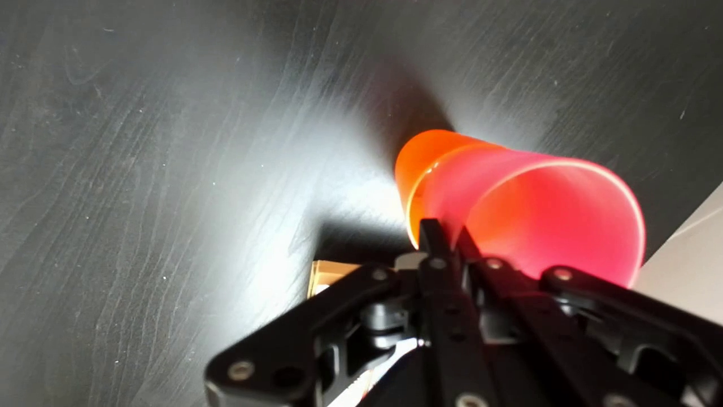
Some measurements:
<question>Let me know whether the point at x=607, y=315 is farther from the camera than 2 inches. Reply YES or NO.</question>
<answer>YES</answer>
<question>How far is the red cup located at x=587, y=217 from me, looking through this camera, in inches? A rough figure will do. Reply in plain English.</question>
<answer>In this image, the depth of the red cup located at x=587, y=217 is roughly 7 inches.</answer>
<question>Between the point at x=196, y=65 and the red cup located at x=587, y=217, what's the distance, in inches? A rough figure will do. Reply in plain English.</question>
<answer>A straight line from the point at x=196, y=65 to the red cup located at x=587, y=217 would be 9 inches long.</answer>
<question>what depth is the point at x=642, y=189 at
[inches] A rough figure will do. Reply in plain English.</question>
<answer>The range from the camera to the point at x=642, y=189 is 13 inches.</answer>
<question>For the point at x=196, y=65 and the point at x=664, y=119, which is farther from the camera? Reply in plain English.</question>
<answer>Comparing how far the point at x=196, y=65 and the point at x=664, y=119 are from the camera, the farther is the point at x=664, y=119.</answer>
